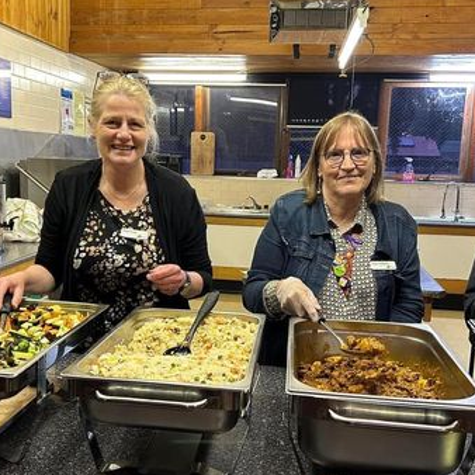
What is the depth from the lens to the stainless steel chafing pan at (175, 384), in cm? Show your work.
Opposite edges: (65, 369), (255, 384)
Actual size parallel to the image plane ≈ 31.6 cm
Apparent size = √((255 - 65)² + (384 - 369)²) = 191 px
Focal length ≈ 610 px
Distance = focal length × actual size / apparent size = 610 × 31.6 / 191 = 100.9 cm
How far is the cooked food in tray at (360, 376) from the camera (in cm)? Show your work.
Opposite edges: (297, 369), (440, 381)
Actual size parallel to the image plane ≈ 27.7 cm
Apparent size = √((440 - 297)² + (381 - 369)²) = 144 px
Distance = focal length × actual size / apparent size = 610 × 27.7 / 144 = 117.3 cm
